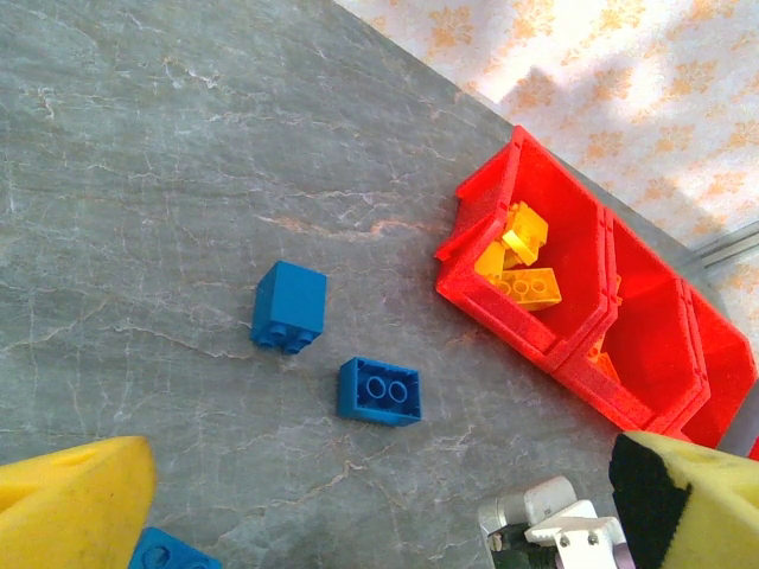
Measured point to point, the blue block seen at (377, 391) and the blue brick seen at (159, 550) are 6 inches apart.
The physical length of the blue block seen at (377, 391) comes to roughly 2 inches.
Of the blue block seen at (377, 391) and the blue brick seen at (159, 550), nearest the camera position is the blue brick.
